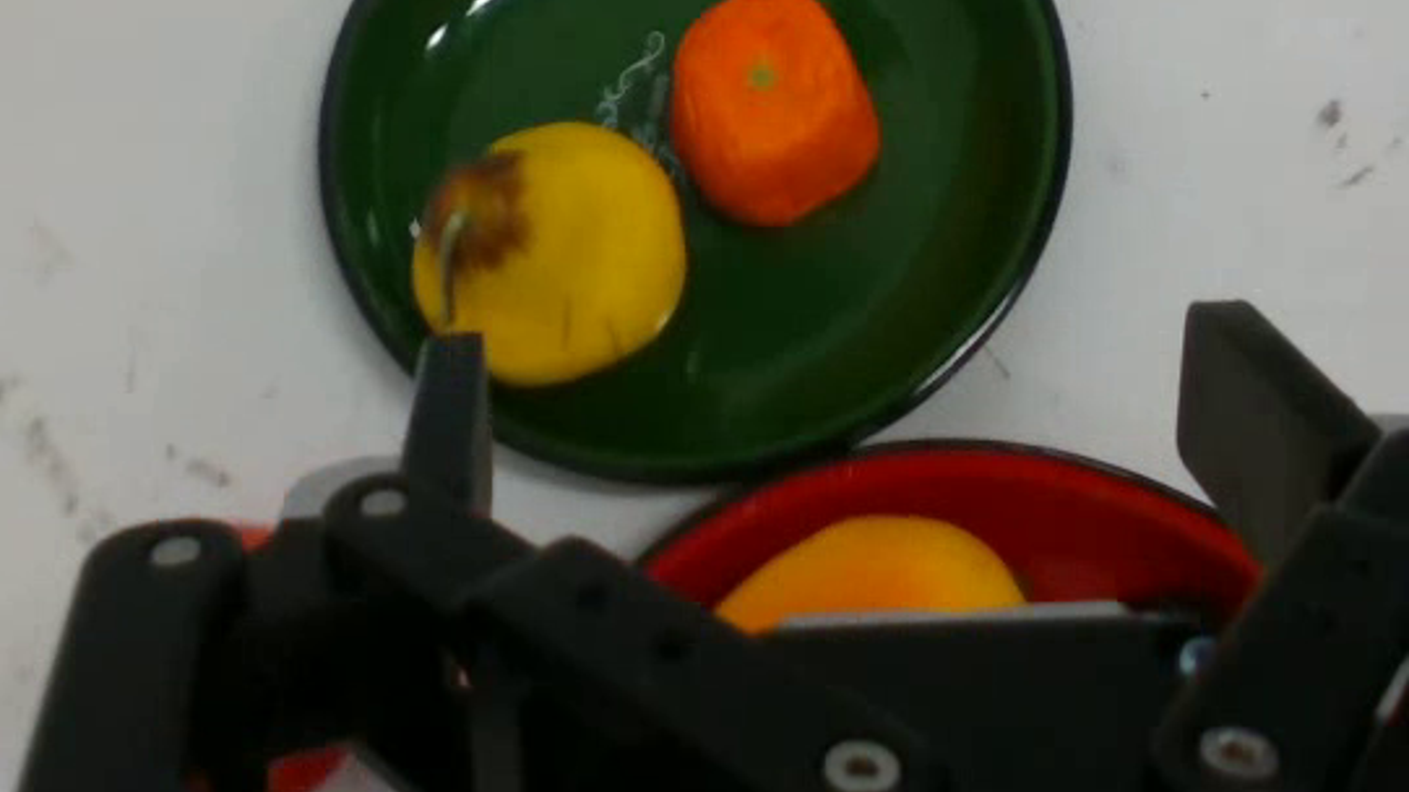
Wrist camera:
Measuring horizontal pixel position from the image's left edge, is the mango nearer to that edge than the pear?
a. no
b. yes
Answer: a.
A vertical line sweeps across the photo from left to right. Which does it reach last, the mango or the pear?
a. the pear
b. the mango
Answer: b.
Starting at the middle of the photo, does the path to the red plate at pixel [1097, 504] head towards or away from the left border?
a. away from
b. towards
Answer: a.
Treated as a south-up map, would the mango lie to the north of the pear?
a. no
b. yes
Answer: b.
